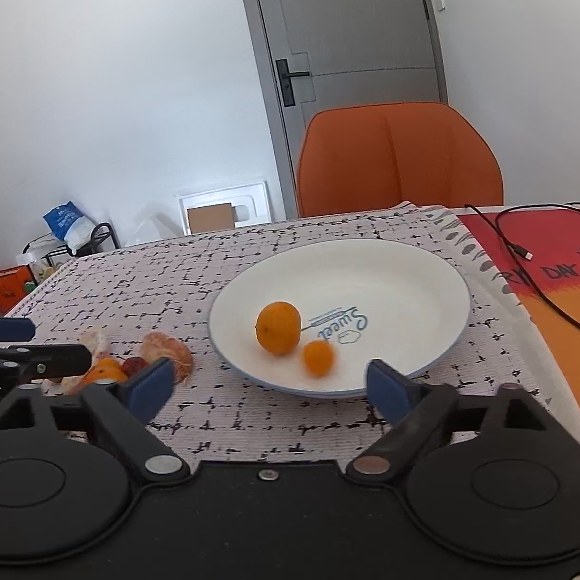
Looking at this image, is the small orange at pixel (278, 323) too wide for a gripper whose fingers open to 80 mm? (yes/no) No
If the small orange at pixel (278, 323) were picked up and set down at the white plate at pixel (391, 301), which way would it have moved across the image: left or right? Right
